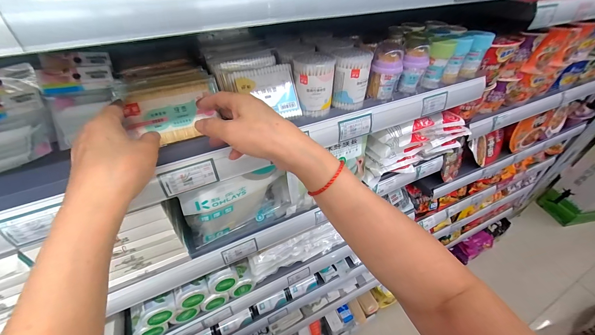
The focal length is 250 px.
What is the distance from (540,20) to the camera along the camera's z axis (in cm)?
48.6

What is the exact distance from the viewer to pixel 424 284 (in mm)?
237

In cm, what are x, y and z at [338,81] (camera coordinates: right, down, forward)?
(5.9, -12.5, 36.8)

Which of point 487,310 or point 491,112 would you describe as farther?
point 491,112

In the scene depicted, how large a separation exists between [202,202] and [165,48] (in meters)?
0.32

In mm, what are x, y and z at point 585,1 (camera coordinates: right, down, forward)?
(613, -353, 536)

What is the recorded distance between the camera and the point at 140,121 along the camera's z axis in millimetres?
309

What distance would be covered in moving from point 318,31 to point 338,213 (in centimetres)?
36.4

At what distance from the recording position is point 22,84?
1.141 feet

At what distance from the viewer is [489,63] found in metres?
0.52

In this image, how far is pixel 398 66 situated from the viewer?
1.287 ft

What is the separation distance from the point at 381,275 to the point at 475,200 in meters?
1.10

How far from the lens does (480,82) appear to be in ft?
1.68

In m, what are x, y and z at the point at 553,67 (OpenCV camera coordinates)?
(0.782, -0.306, 0.770)

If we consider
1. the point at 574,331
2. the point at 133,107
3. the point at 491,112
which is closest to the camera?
the point at 133,107

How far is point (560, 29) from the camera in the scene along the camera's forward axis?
0.62 metres

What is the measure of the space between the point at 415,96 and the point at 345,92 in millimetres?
178

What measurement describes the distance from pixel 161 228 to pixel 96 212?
17.6 cm

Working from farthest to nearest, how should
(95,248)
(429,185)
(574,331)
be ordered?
(574,331), (429,185), (95,248)

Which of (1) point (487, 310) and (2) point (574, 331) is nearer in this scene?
(1) point (487, 310)

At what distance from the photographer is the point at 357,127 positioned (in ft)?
1.30

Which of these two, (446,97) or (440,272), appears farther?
(446,97)

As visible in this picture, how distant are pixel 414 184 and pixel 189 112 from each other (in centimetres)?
79.7
